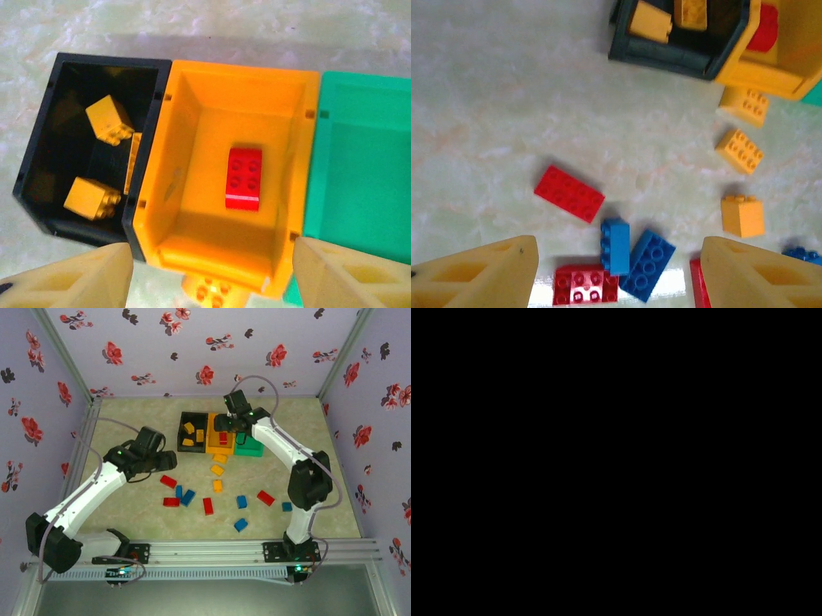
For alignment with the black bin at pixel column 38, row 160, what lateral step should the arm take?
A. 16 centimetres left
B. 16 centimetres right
A. 16 centimetres left
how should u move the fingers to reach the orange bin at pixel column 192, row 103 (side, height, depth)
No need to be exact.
2 centimetres left, 1 centimetre up and 18 centimetres forward
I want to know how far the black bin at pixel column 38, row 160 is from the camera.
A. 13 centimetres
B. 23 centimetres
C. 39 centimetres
B. 23 centimetres
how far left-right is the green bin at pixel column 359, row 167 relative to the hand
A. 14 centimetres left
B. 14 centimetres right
B. 14 centimetres right
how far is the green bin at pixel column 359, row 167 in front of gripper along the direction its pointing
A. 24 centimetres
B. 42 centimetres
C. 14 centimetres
C. 14 centimetres
